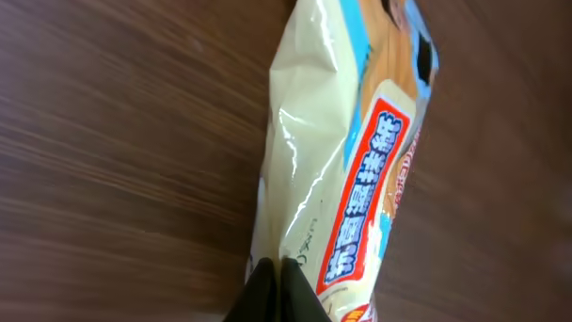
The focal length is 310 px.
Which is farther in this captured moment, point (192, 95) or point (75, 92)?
point (192, 95)

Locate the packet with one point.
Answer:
(345, 152)

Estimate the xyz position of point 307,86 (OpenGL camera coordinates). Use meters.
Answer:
(0.008, 0.028, -0.113)

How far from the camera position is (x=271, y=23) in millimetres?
158

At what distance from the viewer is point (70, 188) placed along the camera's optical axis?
0.383ft

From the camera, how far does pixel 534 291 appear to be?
36.2cm

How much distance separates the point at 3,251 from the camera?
0.107 meters

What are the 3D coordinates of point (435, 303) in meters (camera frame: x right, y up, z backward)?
(0.124, -0.119, -0.256)

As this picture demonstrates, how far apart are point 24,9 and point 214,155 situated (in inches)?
3.49

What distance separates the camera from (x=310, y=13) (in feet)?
0.364

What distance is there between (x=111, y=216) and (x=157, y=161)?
2.9cm

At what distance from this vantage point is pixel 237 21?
148 mm

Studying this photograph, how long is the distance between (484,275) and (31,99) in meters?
0.366

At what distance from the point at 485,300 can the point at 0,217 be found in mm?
376

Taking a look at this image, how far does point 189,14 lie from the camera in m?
0.136

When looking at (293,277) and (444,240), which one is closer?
(293,277)

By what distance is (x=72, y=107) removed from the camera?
115 mm

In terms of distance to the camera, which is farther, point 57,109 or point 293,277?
point 57,109
